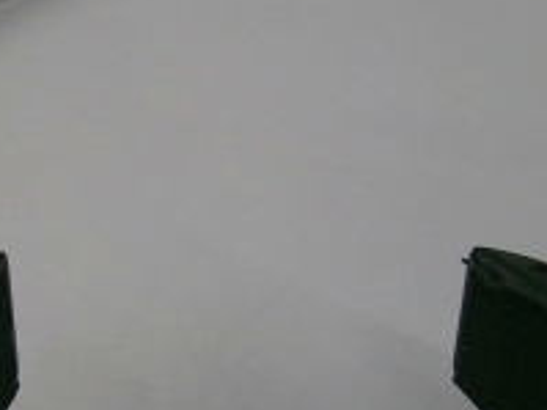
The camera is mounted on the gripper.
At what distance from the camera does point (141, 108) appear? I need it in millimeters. 230 mm.
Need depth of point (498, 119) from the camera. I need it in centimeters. Approximately 22.9 cm.
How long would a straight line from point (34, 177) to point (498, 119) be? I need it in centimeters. Somewhere around 16.6 cm.
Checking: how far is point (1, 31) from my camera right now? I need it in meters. I'd say 0.278 m.
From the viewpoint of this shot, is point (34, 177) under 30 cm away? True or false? True.
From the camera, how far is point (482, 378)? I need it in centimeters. Approximately 9.4 cm.
